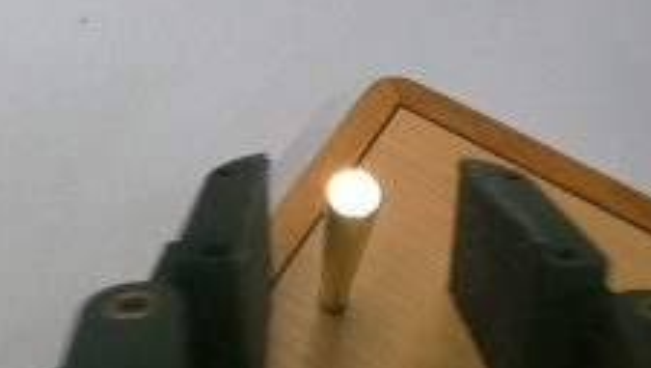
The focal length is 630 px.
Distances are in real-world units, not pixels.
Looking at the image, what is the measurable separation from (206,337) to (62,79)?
117 mm

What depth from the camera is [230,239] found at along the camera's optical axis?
82mm

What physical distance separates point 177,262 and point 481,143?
0.292 ft

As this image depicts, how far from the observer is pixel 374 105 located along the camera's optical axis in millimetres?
149

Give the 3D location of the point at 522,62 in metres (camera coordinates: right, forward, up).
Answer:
(0.060, 0.195, 0.037)

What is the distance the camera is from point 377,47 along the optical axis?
19.1cm

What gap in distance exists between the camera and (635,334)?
6.8 cm

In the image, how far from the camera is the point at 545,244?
0.078m

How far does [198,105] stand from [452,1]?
0.092m

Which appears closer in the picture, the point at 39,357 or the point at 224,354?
the point at 224,354

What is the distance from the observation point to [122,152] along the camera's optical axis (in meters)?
0.159

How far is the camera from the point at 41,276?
13.9 centimetres

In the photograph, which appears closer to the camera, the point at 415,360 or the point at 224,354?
the point at 224,354

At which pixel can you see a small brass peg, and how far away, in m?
(348, 239), 0.102 m

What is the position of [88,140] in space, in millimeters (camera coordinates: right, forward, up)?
(-60, 160, 11)

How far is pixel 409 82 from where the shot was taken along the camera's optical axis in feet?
0.506

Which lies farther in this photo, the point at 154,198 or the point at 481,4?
the point at 481,4

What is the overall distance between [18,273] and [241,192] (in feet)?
0.241
